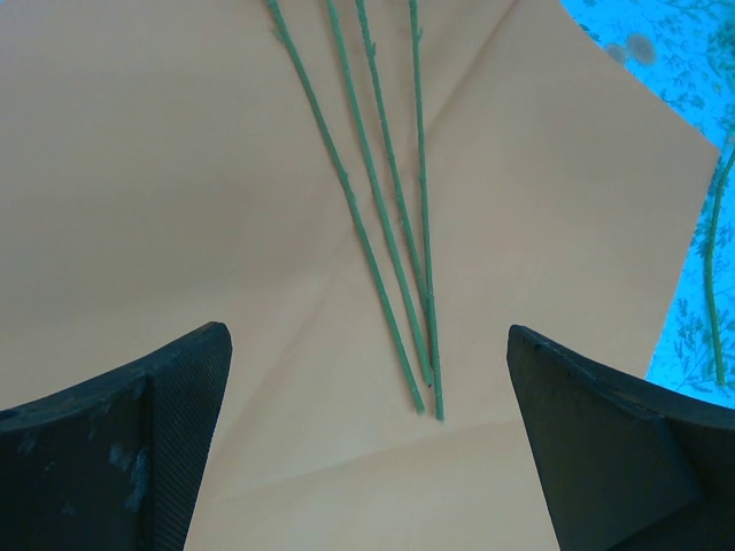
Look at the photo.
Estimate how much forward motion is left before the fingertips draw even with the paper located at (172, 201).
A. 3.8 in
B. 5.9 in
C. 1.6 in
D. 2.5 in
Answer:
B
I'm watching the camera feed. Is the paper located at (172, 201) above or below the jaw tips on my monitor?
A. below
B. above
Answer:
B
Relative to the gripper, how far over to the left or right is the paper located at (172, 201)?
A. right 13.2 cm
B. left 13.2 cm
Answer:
B
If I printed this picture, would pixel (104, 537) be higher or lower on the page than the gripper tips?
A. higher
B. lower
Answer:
B
